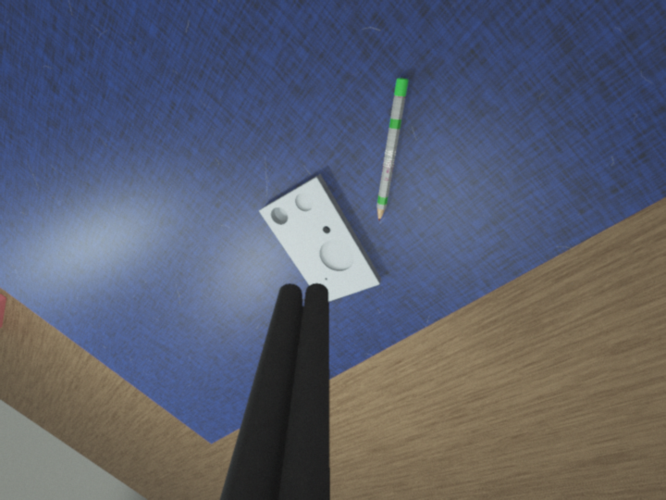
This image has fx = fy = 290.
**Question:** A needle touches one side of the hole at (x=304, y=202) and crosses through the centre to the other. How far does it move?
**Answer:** about 23 millimeters

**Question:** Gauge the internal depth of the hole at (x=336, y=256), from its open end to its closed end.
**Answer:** about 4 millimeters

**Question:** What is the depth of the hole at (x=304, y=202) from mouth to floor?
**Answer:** about 3 millimeters

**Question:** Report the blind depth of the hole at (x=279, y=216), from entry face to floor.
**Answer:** about 12 millimeters

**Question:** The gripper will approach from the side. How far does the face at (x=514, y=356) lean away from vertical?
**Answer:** about 90°

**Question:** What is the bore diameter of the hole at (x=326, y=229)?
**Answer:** about 11 millimeters

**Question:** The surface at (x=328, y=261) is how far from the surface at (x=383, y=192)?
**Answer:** about 120 millimeters

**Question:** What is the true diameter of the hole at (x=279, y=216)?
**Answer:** about 24 millimeters

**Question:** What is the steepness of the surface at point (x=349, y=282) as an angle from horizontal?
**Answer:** about 0°

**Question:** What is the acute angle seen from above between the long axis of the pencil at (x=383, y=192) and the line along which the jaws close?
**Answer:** about 85°

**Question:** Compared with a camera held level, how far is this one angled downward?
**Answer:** about 58°

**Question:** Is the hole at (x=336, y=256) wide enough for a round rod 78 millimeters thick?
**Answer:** no

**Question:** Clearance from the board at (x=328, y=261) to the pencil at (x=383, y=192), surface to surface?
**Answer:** about 37 millimeters

